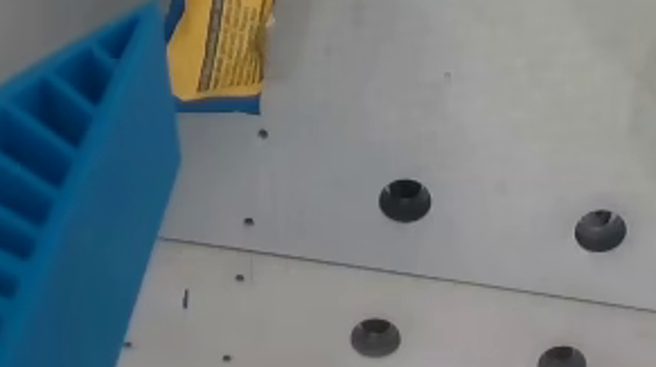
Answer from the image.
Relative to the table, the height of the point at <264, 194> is 0 centimeters.
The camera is 39 centimeters above the table.
